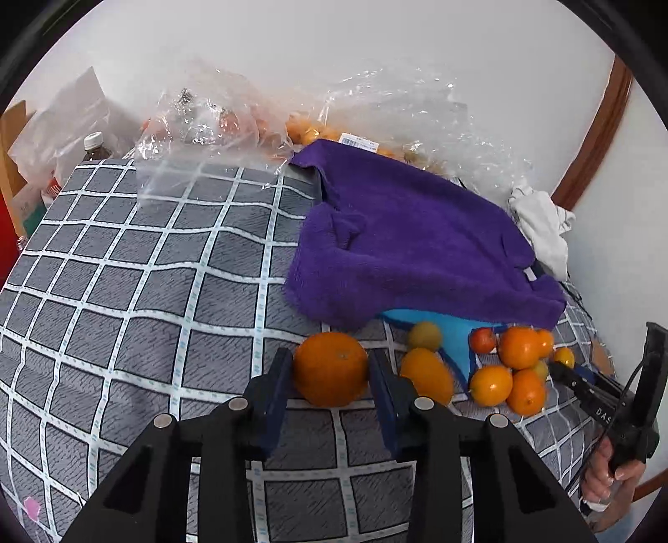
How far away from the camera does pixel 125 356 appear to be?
102 millimetres

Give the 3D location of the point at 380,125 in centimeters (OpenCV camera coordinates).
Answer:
(8.4, -27.2, 35.3)

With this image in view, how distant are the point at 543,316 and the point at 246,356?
31.9cm

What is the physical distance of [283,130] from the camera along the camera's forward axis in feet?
0.818

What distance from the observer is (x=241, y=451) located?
0.200 feet

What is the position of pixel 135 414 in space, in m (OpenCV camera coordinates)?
(-0.095, 0.061, 0.088)

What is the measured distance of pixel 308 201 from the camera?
0.792 ft

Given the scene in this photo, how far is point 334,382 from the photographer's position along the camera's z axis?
0.107 metres

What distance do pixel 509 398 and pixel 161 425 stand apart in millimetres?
223

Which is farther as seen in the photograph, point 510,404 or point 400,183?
point 400,183

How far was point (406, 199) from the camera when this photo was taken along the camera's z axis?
1.000 feet

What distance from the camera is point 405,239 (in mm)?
241

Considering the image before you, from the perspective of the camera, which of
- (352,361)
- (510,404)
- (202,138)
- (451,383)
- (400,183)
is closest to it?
(352,361)

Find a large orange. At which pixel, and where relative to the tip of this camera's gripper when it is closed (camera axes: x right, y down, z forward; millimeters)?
(330, 368), offset (0, -1, -23)

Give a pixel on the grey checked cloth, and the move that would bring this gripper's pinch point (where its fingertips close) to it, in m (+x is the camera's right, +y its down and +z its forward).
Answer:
[146,292], offset (-0.114, -0.033, -0.001)

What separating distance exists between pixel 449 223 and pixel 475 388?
0.754 ft

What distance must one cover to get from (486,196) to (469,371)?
0.413 metres

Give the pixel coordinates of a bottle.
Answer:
(93, 146)

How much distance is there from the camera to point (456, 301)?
18.5 centimetres

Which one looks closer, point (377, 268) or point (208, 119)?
point (377, 268)

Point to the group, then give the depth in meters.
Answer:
(507, 371), 0.147 meters
